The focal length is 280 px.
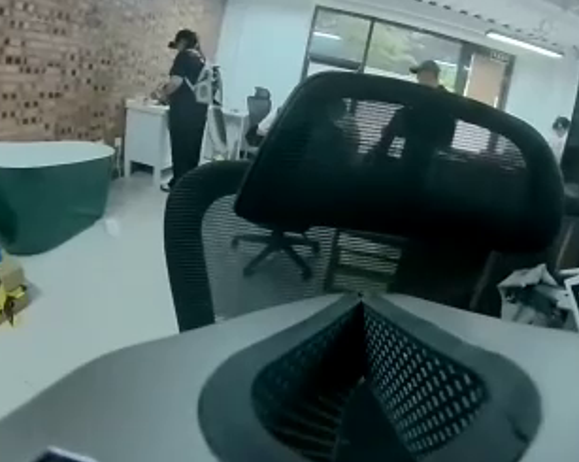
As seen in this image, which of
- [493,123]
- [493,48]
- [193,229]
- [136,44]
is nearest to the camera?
[493,123]

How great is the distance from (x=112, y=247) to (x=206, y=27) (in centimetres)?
327.6

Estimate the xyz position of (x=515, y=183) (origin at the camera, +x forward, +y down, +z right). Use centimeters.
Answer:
(22.7, -3.5, 22.4)

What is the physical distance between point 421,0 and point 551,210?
13.865ft

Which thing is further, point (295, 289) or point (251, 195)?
point (295, 289)

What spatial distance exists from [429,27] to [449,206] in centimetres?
439.6

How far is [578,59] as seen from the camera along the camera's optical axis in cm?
209.9

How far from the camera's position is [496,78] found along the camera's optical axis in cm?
308.4

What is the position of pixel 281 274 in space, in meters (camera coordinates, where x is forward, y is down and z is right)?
(0.336, 0.049, -0.009)

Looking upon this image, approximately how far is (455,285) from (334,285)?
14.6cm

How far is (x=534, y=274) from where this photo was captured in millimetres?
293

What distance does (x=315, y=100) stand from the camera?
8.86 inches

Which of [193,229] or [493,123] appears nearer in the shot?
[493,123]

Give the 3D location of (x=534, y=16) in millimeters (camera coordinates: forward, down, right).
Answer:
(1907, -2445, 2892)

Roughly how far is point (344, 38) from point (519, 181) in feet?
14.239

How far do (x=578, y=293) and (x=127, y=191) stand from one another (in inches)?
123.29

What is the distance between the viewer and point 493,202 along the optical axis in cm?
24.0

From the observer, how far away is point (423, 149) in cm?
23.3

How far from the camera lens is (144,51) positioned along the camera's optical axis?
258.5cm

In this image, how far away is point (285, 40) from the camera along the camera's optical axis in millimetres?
3676

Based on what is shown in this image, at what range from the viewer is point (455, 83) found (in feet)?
11.065

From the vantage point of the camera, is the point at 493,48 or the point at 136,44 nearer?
the point at 136,44

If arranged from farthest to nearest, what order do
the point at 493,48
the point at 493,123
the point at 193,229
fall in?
the point at 493,48
the point at 193,229
the point at 493,123
